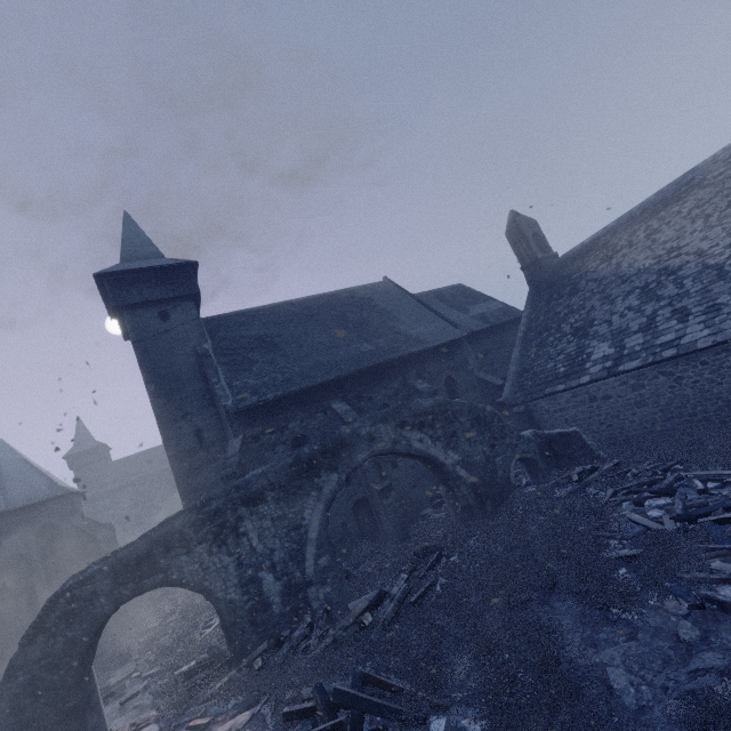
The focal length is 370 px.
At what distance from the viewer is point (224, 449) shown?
53.3ft

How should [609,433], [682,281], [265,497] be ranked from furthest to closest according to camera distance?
1. [609,433]
2. [682,281]
3. [265,497]

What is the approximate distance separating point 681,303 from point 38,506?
29235 millimetres

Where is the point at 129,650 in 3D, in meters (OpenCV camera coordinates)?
(-9.37, 11.32, 14.52)

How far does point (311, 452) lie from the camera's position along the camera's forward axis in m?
11.2

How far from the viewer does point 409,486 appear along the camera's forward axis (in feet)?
54.3

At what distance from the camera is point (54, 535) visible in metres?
18.6

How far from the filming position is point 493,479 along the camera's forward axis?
13.0 m

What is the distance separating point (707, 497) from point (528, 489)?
5215 millimetres

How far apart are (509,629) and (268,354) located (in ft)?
46.6

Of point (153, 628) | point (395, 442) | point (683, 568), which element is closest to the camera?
point (683, 568)

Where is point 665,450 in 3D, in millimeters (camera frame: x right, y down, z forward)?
(9440, 2679, 11508)

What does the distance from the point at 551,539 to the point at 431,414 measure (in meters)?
5.12

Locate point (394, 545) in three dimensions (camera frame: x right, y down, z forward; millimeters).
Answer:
(1032, 6375, 12953)

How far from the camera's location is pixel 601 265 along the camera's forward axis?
17.2 m

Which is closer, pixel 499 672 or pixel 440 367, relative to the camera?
pixel 499 672

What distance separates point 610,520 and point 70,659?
505 inches

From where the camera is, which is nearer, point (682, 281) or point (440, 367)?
point (682, 281)

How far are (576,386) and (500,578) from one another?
9.91 metres

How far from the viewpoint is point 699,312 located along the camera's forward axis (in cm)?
1184

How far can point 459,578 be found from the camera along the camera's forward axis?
877 centimetres

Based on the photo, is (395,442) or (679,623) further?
(395,442)

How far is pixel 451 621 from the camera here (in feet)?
24.4
